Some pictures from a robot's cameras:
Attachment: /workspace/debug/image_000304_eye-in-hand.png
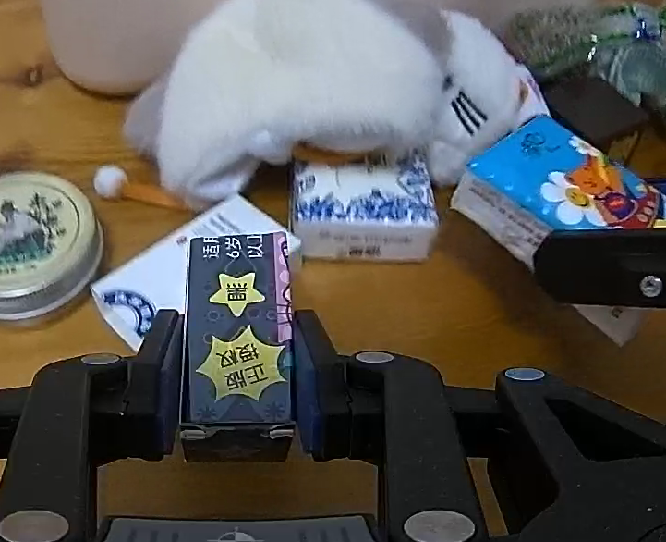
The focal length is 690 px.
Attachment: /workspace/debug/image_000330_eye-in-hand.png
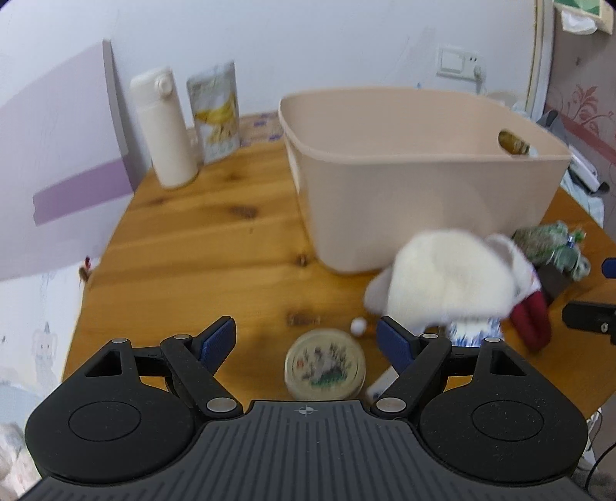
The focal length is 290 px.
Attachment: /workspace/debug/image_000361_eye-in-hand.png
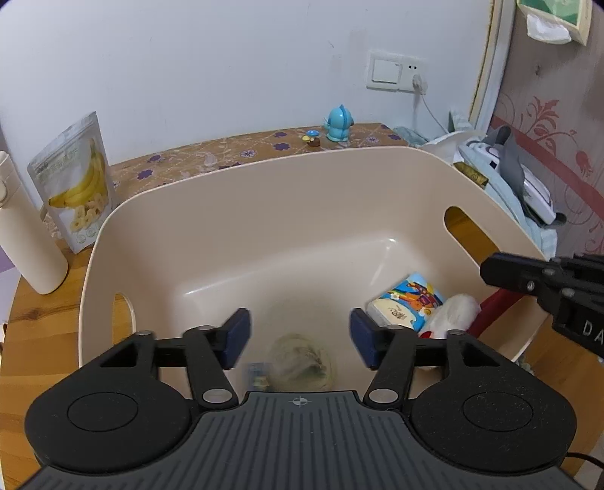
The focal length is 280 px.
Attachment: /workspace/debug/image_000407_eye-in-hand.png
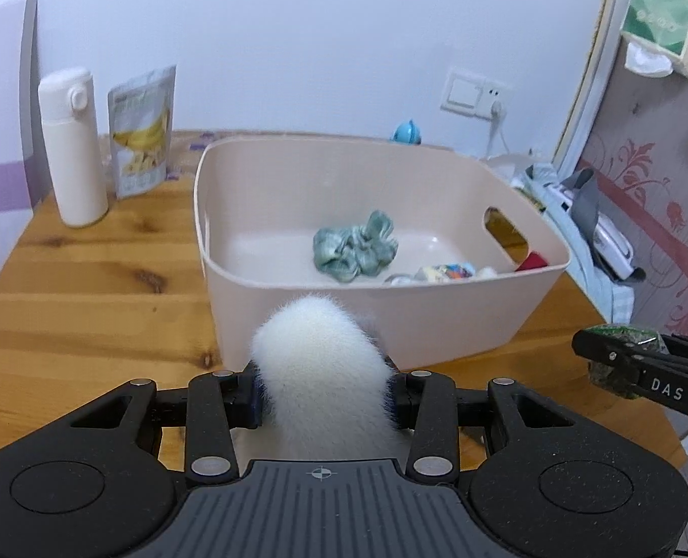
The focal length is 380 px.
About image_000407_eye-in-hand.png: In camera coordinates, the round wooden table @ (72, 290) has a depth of 29.8 centimetres.
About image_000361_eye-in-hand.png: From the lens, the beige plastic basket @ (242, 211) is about 23.6 centimetres away.
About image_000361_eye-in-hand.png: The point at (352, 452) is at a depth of 4.3 centimetres.
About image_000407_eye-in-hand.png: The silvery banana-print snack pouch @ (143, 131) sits 39.2 centimetres from the camera.
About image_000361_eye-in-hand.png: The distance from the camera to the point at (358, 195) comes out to 27.3 centimetres.
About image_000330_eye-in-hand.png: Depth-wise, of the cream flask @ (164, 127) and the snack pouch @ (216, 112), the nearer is the cream flask.
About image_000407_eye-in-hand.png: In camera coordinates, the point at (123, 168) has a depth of 39.7 centimetres.
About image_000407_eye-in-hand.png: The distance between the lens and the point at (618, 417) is 30.5 centimetres.
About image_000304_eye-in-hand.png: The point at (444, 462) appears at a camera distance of 8.1 centimetres.
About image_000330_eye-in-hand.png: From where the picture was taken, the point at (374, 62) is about 57.1 centimetres away.
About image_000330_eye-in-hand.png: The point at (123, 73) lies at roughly 47.2 centimetres from the camera.
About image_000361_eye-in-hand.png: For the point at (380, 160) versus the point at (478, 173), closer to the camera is the point at (380, 160).
